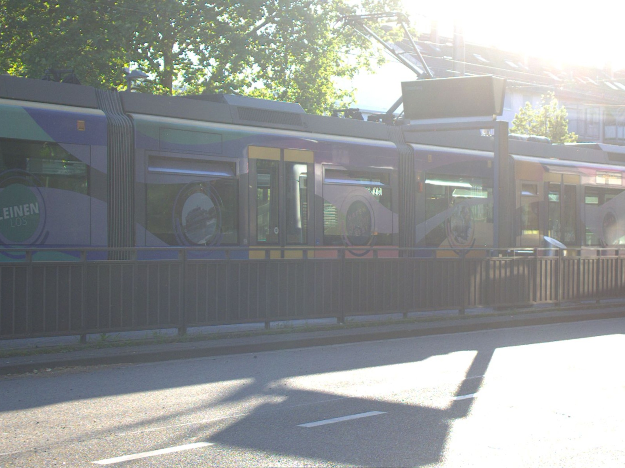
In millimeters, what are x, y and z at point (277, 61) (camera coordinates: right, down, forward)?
(-988, -4758, 37174)

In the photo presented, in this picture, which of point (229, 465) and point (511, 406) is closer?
point (229, 465)

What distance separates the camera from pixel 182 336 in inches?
579

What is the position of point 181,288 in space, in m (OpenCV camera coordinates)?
(-1.41, 0.58, 14.39)

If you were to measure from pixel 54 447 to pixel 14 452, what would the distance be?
0.87 ft

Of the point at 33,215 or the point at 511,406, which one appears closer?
the point at 511,406

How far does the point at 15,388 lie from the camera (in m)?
11.6

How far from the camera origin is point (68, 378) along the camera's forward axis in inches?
480

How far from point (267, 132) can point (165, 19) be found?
57.8 feet

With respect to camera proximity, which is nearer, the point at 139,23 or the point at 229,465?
the point at 229,465

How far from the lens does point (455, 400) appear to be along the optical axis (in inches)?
452

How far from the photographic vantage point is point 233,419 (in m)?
10.1

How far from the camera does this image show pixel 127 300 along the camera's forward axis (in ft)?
45.1

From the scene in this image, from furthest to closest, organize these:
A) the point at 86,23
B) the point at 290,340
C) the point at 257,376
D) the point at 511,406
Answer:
the point at 86,23 → the point at 290,340 → the point at 257,376 → the point at 511,406

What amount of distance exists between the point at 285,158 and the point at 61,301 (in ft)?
24.1

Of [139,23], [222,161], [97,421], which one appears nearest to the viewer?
[97,421]

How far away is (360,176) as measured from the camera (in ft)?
82.5

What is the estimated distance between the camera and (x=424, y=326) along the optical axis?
17.6 meters

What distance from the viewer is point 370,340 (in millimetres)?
16085

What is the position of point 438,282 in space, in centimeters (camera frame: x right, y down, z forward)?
(172, 66, 1827)

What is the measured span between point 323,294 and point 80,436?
7.29 metres

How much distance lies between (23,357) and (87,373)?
65 cm

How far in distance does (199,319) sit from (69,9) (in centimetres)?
2637
